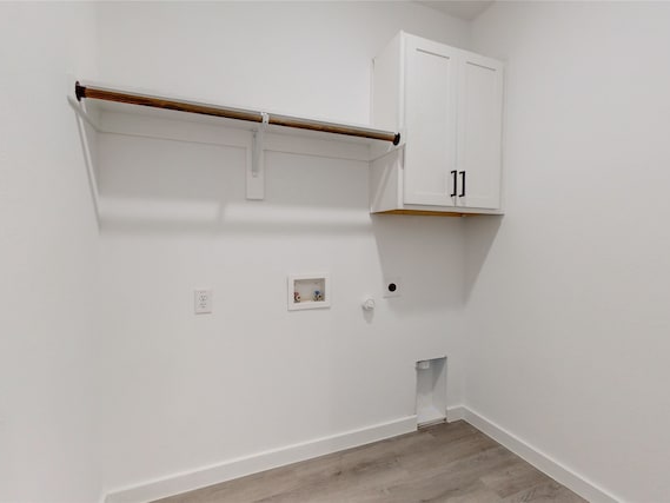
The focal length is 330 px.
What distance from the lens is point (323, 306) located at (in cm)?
197

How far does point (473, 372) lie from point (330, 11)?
2.51 metres

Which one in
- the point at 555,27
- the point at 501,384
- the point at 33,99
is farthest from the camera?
the point at 501,384

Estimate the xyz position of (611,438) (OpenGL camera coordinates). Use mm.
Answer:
(1307, -883, -1510)

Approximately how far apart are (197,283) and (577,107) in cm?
213

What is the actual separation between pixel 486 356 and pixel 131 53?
2648 mm

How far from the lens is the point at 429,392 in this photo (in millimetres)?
2412

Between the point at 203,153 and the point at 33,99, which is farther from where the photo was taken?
the point at 203,153

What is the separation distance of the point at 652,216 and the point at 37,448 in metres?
2.30

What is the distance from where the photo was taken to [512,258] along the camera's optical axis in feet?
6.59

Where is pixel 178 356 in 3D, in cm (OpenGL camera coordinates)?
(-78, -52, -169)

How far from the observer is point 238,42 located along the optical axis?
68.9 inches

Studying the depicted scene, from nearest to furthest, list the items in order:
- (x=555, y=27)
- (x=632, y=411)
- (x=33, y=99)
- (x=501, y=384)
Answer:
(x=33, y=99), (x=632, y=411), (x=555, y=27), (x=501, y=384)

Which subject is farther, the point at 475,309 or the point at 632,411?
the point at 475,309

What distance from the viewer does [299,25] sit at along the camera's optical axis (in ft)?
6.11

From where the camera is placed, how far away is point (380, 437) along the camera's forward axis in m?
2.13

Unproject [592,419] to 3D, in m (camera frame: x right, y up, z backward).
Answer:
(1.27, -0.83, -1.58)

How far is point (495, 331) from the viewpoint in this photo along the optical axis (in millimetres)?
2146

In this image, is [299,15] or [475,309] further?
[475,309]

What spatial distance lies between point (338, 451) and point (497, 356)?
1178 mm

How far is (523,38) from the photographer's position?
1.92 meters

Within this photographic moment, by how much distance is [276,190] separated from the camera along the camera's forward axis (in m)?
1.83

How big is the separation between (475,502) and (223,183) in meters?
2.04
